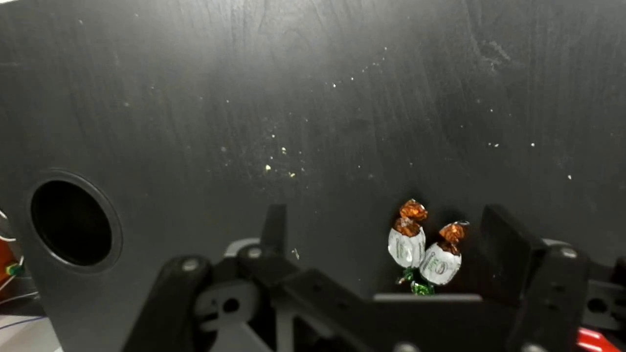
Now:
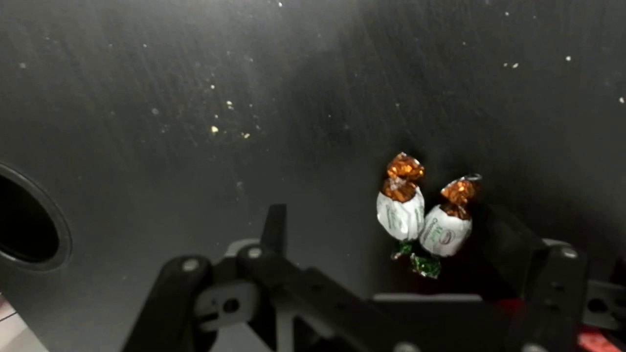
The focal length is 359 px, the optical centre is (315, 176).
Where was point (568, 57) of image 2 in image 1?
[532, 144]
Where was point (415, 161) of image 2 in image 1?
[421, 206]
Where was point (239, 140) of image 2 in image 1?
[286, 177]
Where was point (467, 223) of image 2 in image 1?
[457, 258]
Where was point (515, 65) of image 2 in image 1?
[496, 145]
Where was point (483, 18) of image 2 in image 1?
[475, 111]
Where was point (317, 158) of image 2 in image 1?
[345, 197]
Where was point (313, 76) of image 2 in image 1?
[351, 136]
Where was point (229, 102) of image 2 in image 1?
[283, 149]
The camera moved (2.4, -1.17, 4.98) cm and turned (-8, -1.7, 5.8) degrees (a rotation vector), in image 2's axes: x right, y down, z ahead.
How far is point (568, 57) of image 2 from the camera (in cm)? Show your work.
In image 1: (532, 144)
Lens distortion: small
Without the rotation = (532, 144) rotated by (8, 1.7, -5.8) degrees = (546, 68)
Shift in x = 546 - 568 = -22 px
Pixels from centre = 546 - 315 = 231 px
Depth = (focal length × move right - pixels from centre × move ahead) / shift = (359 × 2.4 - 231 × 4.98) / (-22) = (861.6 - 1150.38) / (-22) = -288.78 / (-22) = 13.1 cm
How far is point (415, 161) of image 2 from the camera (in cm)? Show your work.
In image 1: (421, 206)
Lens distortion: small
Without the rotation = (421, 206) rotated by (8, 1.7, -5.8) degrees = (433, 144)
Shift in x = 433 - 415 = 18 px
Pixels from centre = 433 - 315 = 118 px
Depth = (focal length × move right - pixels from centre × move ahead) / shift = (359 × 2.4 - 118 × 4.98) / 18 = (861.6 - 587.64) / 18 = 273.96 / 18 = 15.2 cm
